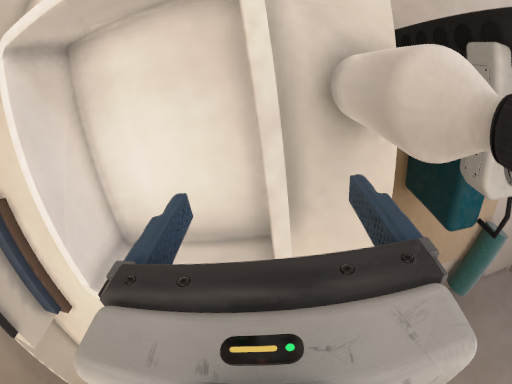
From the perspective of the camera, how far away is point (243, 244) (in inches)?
14.80

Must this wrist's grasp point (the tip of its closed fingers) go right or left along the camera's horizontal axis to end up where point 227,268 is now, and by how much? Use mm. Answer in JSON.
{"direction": "left", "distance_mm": 18}

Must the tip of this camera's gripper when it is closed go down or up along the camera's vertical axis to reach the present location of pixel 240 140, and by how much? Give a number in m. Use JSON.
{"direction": "up", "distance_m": 0.072}

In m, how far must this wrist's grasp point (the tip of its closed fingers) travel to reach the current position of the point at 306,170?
0.194

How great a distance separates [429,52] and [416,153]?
0.070 metres

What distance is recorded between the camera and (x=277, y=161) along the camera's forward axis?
0.633 feet

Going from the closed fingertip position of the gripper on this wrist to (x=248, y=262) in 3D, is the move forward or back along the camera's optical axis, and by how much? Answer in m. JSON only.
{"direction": "back", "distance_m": 0.087}

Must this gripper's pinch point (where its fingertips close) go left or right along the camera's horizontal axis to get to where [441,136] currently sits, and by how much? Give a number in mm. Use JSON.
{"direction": "right", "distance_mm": 100}

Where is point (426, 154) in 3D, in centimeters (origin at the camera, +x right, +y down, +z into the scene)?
(11.4, -2.5, 13.6)

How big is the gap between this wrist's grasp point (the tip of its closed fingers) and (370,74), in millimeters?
127

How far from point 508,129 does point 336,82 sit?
0.720 feet

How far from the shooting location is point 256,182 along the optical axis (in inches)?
13.69

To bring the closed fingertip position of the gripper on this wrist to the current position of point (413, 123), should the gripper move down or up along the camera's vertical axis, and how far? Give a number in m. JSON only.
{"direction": "up", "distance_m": 0.046}

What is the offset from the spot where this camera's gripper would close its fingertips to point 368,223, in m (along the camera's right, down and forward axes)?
(0.054, 0.014, -0.039)

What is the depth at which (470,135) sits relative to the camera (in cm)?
9.3

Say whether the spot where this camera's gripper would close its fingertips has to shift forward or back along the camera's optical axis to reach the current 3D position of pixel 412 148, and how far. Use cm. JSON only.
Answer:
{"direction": "back", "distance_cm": 2.3}

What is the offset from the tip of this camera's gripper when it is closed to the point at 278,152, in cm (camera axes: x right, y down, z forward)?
(0.9, -3.4, 2.6)

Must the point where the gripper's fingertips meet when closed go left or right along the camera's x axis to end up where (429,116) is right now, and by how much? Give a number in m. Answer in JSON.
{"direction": "right", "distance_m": 0.092}

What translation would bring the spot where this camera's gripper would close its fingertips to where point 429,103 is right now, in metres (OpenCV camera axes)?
(0.091, -0.054, -0.054)

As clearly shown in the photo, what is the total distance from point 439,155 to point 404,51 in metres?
0.075
